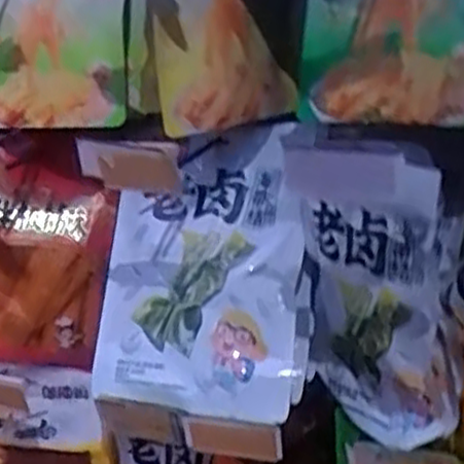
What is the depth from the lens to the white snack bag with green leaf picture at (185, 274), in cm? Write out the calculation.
Edges: (253, 128), (252, 425)
Real size parallel to the image plane ≈ 29.1 cm
Apparent size = √((253 - 252)² + (425 - 128)²) = 297 px
Focal length ≈ 790 px
Depth = focal length × real size / apparent size = 790 × 29.1 / 297 = 77.4 cm
